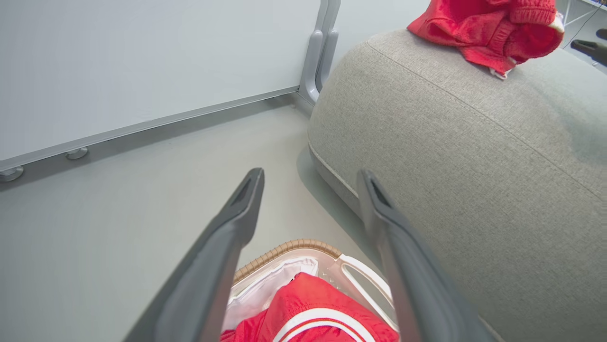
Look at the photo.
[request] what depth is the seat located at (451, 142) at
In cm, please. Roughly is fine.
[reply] around 28 cm
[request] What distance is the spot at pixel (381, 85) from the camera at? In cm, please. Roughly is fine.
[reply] around 32 cm
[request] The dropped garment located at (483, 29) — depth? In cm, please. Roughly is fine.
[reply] around 29 cm
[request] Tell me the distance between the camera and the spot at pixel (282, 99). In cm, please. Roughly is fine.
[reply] around 76 cm
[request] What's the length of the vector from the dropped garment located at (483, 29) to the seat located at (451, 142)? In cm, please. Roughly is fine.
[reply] around 16 cm
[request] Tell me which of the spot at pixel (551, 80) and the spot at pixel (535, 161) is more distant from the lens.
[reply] the spot at pixel (551, 80)
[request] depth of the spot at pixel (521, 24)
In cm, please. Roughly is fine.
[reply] around 27 cm
